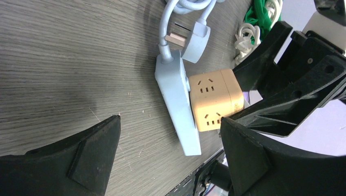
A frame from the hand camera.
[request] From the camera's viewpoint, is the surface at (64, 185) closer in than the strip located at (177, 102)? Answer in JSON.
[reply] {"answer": true}
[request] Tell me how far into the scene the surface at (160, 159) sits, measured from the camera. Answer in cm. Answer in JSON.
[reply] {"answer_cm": 26.9}
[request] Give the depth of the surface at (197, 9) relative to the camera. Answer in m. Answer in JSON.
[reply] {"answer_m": 0.188}
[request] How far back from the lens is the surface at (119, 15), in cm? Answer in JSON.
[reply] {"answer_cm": 14.8}
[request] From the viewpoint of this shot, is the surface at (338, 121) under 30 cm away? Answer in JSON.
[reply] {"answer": false}
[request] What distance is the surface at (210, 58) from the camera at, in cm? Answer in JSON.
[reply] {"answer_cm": 31.7}
